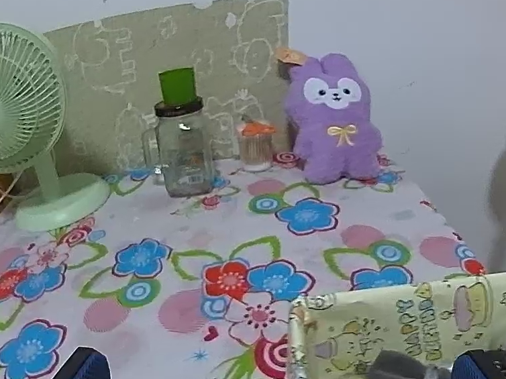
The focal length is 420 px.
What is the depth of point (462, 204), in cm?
85.6
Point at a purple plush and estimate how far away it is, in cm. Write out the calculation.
Pixel: (329, 100)
Endpoints: (296, 127), (370, 112)
Span in the image = √((370 - 296)² + (127 - 112)²) = 76 px
Real span ≈ 11.8 cm
Depth = focal length × real span / span in the image = 420 × 11.8 / 76 = 65.2 cm
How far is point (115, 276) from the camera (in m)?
0.456
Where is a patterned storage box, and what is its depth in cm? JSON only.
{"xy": [433, 321], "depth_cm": 27.2}
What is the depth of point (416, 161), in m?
0.786
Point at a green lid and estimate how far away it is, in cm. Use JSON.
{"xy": [176, 82], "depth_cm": 53.5}
